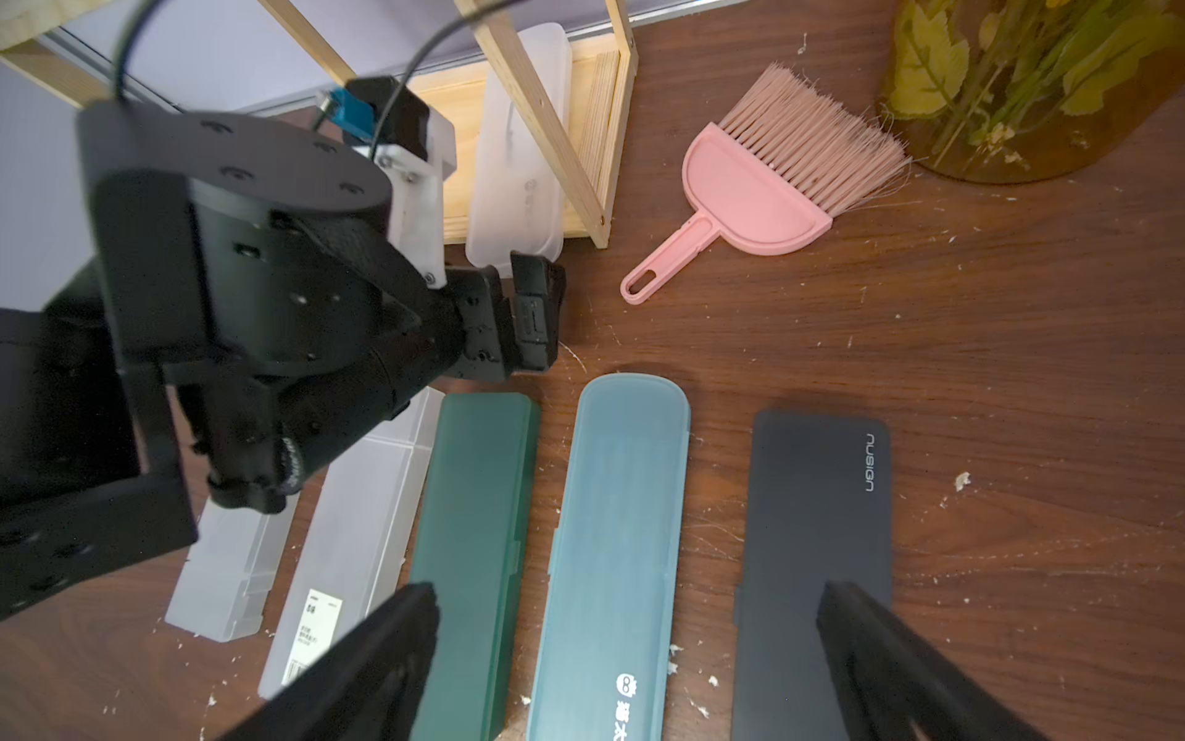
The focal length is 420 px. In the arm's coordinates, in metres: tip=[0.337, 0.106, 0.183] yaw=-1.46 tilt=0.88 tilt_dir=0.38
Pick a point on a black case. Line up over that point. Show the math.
Black case: pixel (821, 513)
Going straight down, the gripper lands at: (695, 572)
Error right in the picture ≈ 0.069 m
Error up in the picture ≈ 0.029 m
Picture right, in the arm's axes = (cos(yaw), sin(yaw)) = (cos(-1.46), sin(-1.46)) = (0.111, -0.994)
Picture up, in the arm's axes = (-sin(yaw), cos(yaw)) = (0.994, 0.111)
Move = error right × picture right + error up × picture up = 0.069 × (0.111, -0.994) + 0.029 × (0.994, 0.111) = (0.036, -0.065) m
Target = tip + move = (0.337, 0.106) + (0.036, -0.065) = (0.373, 0.041) m
Distance to move = √(0.036² + (-0.065)²) = 0.074 m
Already lined up (within 0.02 m)? 0.074 ≥ 0.02, so no
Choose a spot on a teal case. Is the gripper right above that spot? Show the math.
Teal case: pixel (598, 693)
Going straight down, the gripper lands at: (695, 572)
Error right in the picture ≈ -0.055 m
Error up in the picture ≈ -0.057 m
Picture right, in the arm's axes = (cos(yaw), sin(yaw)) = (cos(-1.46), sin(-1.46)) = (0.111, -0.994)
Picture up, in the arm's axes = (-sin(yaw), cos(yaw)) = (0.994, 0.111)
Move = error right × picture right + error up × picture up = -0.055 × (0.111, -0.994) + (-0.057) × (0.994, 0.111) = (-0.063, 0.048) m
Target = tip + move = (0.337, 0.106) + (-0.063, 0.048) = (0.274, 0.154) m
Distance to move = √((-0.063)² + 0.048²) = 0.079 m
Lined up (within 0.02 m)? 0.079 ≥ 0.02, so no
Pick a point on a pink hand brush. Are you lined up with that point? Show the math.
Pink hand brush: pixel (792, 160)
Going straight down, the gripper lands at: (695, 572)
Error right in the picture ≈ 0.087 m
Error up in the picture ≈ 0.255 m
Picture right, in the arm's axes = (cos(yaw), sin(yaw)) = (cos(-1.46), sin(-1.46)) = (0.111, -0.994)
Picture up, in the arm's axes = (-sin(yaw), cos(yaw)) = (0.994, 0.111)
Move = error right × picture right + error up × picture up = 0.087 × (0.111, -0.994) + 0.255 × (0.994, 0.111) = (0.263, -0.058) m
Target = tip + move = (0.337, 0.106) + (0.263, -0.058) = (0.600, 0.048) m
Distance to move = √(0.263² + (-0.058)²) = 0.269 m
Lined up (within 0.02 m)? 0.269 ≥ 0.02, so no
